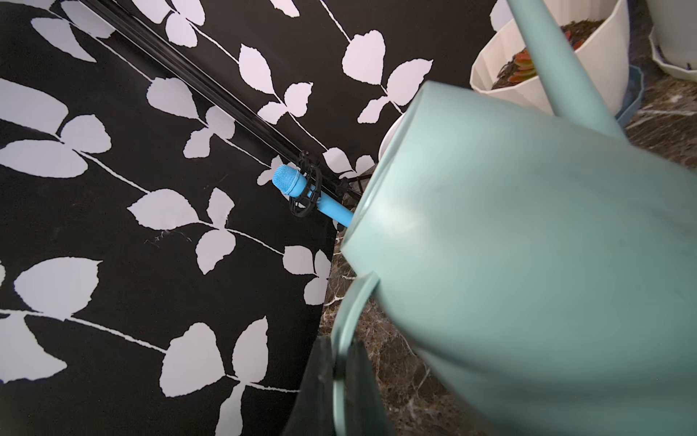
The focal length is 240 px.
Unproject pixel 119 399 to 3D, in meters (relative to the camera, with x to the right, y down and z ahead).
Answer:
(-0.300, 0.238, 0.330)

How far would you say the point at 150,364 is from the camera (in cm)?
36.2

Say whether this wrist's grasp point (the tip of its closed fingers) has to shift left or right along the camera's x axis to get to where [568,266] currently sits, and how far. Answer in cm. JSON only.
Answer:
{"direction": "right", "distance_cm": 5.5}

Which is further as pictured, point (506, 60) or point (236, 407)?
point (236, 407)

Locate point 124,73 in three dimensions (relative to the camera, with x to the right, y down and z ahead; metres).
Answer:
(-0.435, -0.257, 0.488)

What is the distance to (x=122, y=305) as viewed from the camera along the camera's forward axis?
0.36 meters

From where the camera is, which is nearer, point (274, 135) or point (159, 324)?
point (159, 324)

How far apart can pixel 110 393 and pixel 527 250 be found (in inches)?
19.44

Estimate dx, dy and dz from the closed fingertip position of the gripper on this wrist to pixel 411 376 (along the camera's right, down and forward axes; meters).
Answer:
(0.091, 0.151, 0.223)

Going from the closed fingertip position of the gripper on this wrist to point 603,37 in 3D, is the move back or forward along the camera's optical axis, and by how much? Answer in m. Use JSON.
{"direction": "forward", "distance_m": 0.122}

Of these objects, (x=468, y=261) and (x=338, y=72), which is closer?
(x=468, y=261)

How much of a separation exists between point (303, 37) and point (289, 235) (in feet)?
1.33

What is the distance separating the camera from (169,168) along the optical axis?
0.48m

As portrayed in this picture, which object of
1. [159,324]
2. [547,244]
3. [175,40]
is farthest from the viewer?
[175,40]

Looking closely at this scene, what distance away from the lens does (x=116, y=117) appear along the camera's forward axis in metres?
0.45

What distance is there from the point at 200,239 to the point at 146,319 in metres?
0.15

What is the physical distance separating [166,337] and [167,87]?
480mm

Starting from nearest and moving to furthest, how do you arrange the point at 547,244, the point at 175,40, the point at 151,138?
the point at 547,244
the point at 151,138
the point at 175,40

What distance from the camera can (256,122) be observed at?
25.14 inches

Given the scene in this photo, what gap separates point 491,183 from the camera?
0.229 ft

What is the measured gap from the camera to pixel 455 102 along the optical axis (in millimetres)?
86

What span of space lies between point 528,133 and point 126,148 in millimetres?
586

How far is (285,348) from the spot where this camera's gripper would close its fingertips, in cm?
47.3

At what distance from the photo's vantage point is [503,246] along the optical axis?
65 millimetres

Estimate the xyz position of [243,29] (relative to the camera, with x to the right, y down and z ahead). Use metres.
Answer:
(-0.202, -0.348, 0.500)

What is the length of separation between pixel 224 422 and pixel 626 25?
67.9cm

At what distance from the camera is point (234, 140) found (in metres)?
0.60
